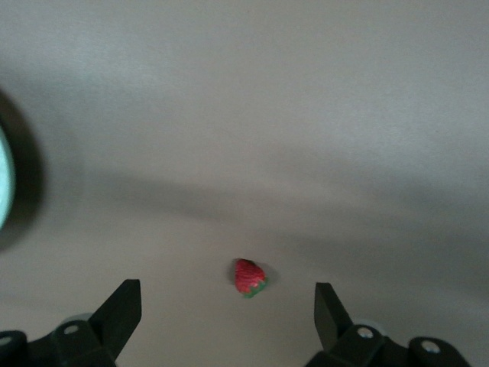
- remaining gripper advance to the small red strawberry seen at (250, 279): 12 cm.
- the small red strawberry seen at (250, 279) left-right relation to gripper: Right.
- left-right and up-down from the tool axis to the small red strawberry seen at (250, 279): 1 cm right, 4 cm down.
